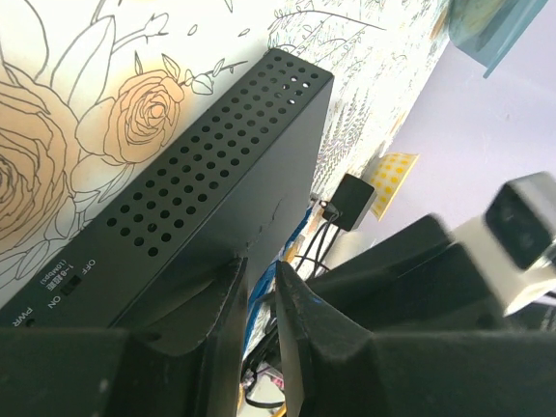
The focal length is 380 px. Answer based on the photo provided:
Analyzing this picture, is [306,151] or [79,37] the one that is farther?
[306,151]

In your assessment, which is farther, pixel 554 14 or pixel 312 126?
pixel 554 14

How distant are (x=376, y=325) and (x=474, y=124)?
58.2 centimetres

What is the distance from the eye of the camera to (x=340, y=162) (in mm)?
366

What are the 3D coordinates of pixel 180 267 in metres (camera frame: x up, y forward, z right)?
(-0.016, 0.103, -0.027)

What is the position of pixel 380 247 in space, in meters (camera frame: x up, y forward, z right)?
(-0.025, 0.240, 0.064)

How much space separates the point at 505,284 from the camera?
216 millimetres

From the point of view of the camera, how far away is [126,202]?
0.332 ft

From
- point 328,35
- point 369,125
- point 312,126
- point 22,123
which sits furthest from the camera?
point 369,125

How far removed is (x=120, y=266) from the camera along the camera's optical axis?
0.092 meters

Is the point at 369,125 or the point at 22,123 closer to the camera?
the point at 22,123

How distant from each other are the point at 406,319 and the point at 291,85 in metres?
0.166

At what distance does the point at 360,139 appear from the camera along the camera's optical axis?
15.59 inches

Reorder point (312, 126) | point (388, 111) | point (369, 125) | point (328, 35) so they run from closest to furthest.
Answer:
point (312, 126), point (328, 35), point (369, 125), point (388, 111)

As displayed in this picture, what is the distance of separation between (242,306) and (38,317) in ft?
0.190

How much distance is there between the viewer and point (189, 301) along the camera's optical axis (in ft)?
0.314

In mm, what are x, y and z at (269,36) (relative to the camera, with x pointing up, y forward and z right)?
(59, 131, -3)

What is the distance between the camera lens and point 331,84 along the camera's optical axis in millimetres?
134

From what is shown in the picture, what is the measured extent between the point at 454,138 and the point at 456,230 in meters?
0.529

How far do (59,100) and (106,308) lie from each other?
1.86 inches

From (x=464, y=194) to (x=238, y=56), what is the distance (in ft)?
2.314

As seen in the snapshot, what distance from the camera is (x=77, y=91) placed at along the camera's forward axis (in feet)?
0.248

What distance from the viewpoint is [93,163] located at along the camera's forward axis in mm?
89
